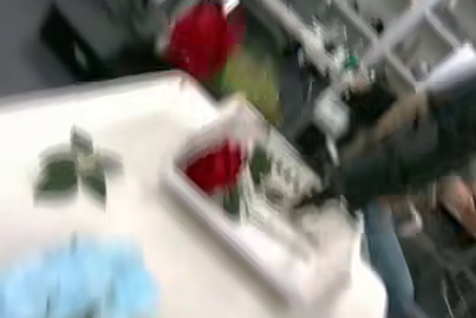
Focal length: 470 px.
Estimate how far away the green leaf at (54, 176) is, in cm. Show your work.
Physical size: about 5.2 cm
Edge pixels: (38, 178), (77, 175)
Apparent size = sqrt((77 - 38)^2 + (178 - 175)^2) = 39 px
Distance = focal length * physical size / apparent size = 470 * 5.2 / 39 = 62.7 cm
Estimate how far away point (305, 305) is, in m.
0.773
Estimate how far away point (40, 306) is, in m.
0.398
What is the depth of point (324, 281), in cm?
81.6
